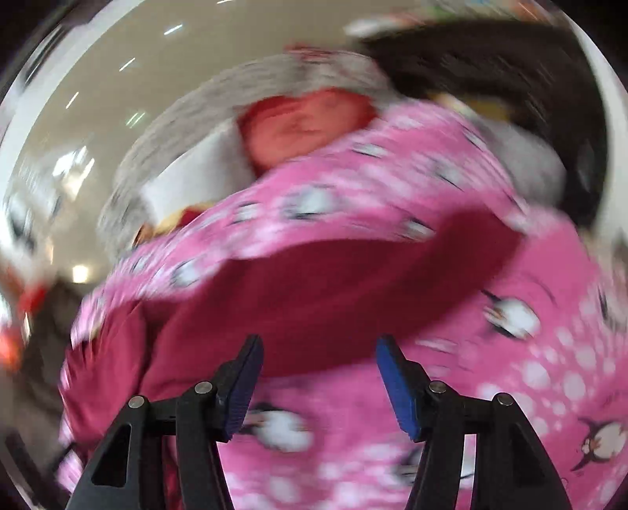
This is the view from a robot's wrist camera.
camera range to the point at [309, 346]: 6.3 in.
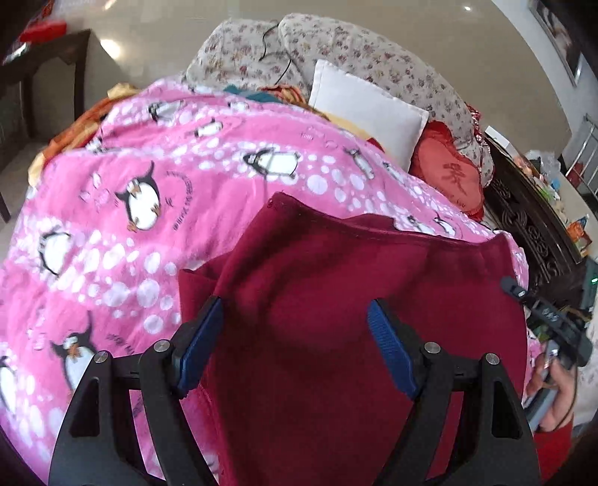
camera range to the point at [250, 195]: 6.5 in.
